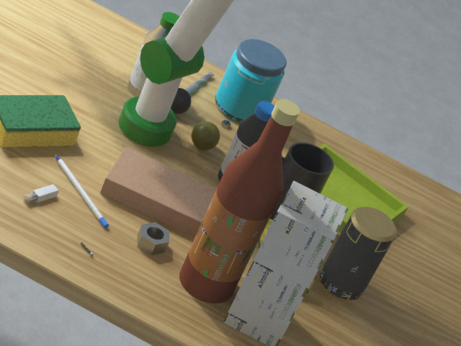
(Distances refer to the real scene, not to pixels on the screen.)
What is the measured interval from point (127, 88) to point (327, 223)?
21.17 inches

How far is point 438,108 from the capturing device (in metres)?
4.139

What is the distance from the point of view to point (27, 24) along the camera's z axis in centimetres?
205.7

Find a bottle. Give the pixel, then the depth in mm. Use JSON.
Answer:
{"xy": [238, 213], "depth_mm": 1623}

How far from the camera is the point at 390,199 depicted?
200.7cm

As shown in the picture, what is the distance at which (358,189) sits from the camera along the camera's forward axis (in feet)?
6.623

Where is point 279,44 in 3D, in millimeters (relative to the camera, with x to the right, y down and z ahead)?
(151, -400, 4103)

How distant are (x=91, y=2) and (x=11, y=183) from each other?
1.660 ft

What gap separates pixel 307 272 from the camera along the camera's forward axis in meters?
1.613

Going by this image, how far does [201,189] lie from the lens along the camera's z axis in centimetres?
184.2

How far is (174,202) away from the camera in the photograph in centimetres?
180.2

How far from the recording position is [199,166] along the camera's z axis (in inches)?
76.00

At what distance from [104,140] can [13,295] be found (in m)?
1.090

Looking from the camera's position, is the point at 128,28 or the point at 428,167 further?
the point at 428,167

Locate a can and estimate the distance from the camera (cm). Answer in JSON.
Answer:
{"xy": [357, 253], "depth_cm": 175.9}

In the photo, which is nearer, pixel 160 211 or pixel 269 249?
pixel 269 249

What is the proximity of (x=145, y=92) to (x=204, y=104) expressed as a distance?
18.0 cm

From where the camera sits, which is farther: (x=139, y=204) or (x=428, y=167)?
(x=428, y=167)

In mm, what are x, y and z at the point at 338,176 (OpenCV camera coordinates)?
(167, 5, 2029)
